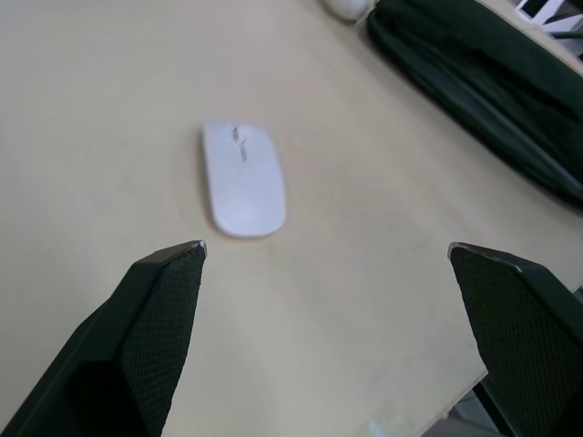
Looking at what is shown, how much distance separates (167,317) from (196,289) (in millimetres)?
22

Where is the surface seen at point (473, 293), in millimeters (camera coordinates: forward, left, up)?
(90, -46, -19)

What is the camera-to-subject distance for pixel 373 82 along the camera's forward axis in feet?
1.374

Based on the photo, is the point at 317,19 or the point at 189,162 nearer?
the point at 189,162

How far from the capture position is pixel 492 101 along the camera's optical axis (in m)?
0.421

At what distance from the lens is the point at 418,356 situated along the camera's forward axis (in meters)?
0.228

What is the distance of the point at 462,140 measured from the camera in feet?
1.301

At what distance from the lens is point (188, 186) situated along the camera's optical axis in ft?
0.855

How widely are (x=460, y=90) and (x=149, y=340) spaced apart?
0.460 m

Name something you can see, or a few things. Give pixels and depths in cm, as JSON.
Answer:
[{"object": "mouse", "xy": [243, 178], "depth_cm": 27.2}]

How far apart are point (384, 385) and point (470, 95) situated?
360 mm

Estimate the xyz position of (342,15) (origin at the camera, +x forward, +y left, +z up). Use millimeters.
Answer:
(481, -68, 273)

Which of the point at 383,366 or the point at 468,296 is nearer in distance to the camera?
the point at 468,296

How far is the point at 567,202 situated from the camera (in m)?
0.377

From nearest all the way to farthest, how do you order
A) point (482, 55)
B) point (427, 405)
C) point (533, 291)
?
point (533, 291), point (427, 405), point (482, 55)

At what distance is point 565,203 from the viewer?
0.375m

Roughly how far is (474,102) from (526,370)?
424 mm

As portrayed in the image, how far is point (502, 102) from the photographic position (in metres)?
0.418
